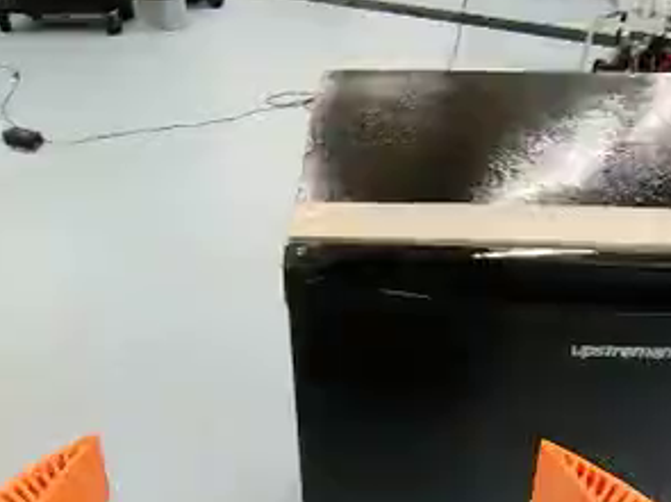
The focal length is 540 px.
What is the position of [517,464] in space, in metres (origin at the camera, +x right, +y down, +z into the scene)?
(0.160, 0.187, 0.454)

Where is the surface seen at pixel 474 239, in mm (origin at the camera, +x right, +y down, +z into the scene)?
(97, -6, 382)

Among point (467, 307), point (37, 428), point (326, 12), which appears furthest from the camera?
point (326, 12)

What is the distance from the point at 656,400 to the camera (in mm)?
405

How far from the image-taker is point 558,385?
0.401 metres

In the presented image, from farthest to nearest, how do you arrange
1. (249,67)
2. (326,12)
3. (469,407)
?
(326,12) → (249,67) → (469,407)

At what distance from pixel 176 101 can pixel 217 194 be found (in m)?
1.083

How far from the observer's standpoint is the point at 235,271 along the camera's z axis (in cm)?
169.5

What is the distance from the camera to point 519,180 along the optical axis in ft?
1.504

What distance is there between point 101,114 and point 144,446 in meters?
2.120

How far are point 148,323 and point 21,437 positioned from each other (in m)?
0.433

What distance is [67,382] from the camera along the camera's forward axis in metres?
1.284

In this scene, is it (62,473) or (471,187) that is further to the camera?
(471,187)

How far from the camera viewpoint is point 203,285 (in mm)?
1632

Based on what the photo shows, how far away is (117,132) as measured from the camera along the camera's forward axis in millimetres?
2603

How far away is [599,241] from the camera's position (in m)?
0.381

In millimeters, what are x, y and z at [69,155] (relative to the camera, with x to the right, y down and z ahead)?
(-1134, -396, 2393)

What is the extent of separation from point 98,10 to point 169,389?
11.886 feet

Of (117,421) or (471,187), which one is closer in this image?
(471,187)

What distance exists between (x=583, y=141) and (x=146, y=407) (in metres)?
1.069

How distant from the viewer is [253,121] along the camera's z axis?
2.726 m

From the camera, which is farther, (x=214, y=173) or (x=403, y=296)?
(x=214, y=173)

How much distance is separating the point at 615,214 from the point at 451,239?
131mm
